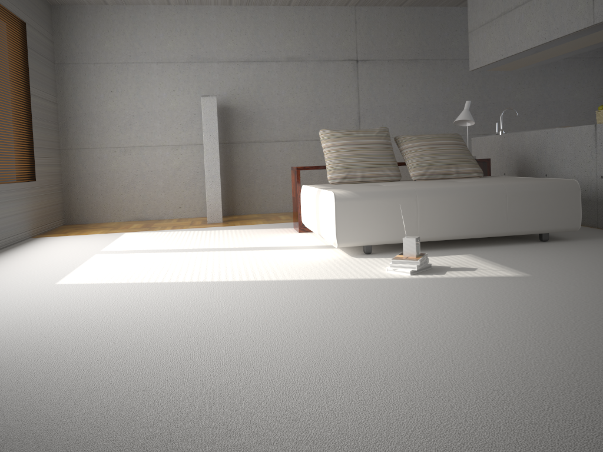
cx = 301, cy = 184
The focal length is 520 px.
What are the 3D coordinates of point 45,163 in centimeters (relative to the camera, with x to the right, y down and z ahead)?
(-334, -27, 679)

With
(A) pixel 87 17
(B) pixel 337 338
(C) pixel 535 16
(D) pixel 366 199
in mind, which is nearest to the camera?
(B) pixel 337 338

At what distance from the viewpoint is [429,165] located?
17.8 feet

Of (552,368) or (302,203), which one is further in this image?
(302,203)

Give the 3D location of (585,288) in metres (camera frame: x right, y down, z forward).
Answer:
(1.58, 0.58, 2.89)

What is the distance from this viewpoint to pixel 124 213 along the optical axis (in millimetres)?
7637

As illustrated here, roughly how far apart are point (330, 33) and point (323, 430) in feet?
23.7

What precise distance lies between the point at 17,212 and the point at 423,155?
4.49m

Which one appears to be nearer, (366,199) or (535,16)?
(366,199)

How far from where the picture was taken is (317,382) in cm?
180

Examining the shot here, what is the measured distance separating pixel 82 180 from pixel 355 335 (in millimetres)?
6308

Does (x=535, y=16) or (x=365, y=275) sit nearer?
(x=365, y=275)

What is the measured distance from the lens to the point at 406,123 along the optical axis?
8269mm

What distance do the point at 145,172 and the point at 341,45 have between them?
355 cm

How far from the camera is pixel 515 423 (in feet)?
4.85

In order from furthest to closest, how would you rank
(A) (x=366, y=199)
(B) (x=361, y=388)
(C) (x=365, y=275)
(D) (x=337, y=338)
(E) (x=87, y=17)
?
1. (E) (x=87, y=17)
2. (A) (x=366, y=199)
3. (C) (x=365, y=275)
4. (D) (x=337, y=338)
5. (B) (x=361, y=388)

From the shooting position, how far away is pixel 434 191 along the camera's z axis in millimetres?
4184

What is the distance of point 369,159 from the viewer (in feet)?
17.8

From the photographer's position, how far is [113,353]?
7.14 feet

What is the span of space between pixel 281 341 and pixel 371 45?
21.9 ft

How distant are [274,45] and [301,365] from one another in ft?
21.6

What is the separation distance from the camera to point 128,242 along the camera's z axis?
5.47 metres

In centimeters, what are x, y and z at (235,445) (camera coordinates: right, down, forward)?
(-18, 71, 142)
